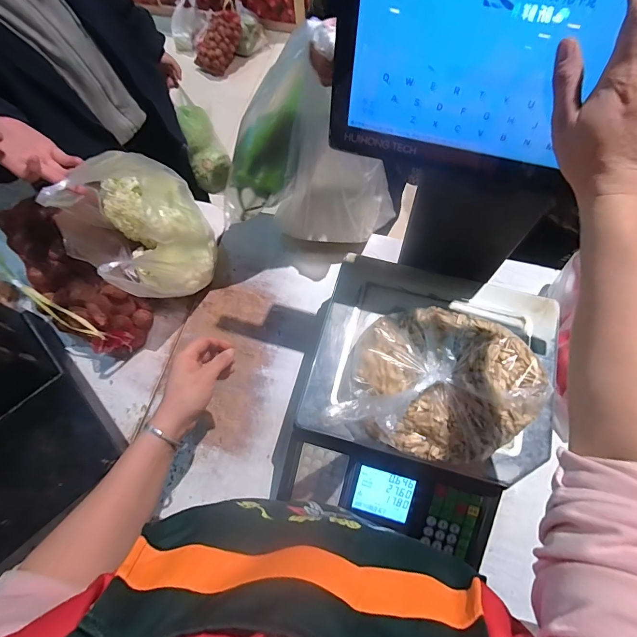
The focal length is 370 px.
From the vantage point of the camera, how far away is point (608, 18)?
0.262 m

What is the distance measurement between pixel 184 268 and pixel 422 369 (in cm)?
44.4

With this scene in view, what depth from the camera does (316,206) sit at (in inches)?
27.27

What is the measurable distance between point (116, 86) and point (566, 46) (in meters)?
0.946

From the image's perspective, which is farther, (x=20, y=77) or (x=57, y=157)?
(x=20, y=77)

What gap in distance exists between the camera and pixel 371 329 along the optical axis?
0.532 meters

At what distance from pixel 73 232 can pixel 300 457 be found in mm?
497

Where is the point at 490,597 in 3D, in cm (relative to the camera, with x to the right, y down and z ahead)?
(12.3, 19.9, 26.5)

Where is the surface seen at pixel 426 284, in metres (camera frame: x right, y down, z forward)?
(0.172, -0.054, 0.585)

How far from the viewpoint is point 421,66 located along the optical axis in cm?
32.7

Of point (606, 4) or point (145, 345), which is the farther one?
point (145, 345)

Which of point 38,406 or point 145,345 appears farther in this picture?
point 145,345

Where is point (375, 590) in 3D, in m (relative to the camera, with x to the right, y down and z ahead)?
(0.040, 0.190, 0.265)

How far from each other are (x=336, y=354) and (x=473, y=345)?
19.4cm

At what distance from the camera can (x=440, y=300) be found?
23.02 inches

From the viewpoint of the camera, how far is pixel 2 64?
2.354 feet

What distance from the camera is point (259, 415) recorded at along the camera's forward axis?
2.250ft

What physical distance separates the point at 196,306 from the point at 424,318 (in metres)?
0.470

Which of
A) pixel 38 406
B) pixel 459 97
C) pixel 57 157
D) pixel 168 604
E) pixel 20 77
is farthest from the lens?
pixel 20 77

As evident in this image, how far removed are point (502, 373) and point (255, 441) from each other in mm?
425

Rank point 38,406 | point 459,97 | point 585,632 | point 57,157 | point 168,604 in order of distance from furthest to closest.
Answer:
point 38,406
point 57,157
point 459,97
point 168,604
point 585,632

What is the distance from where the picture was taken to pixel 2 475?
0.624 metres

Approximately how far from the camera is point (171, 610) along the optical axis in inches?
9.51
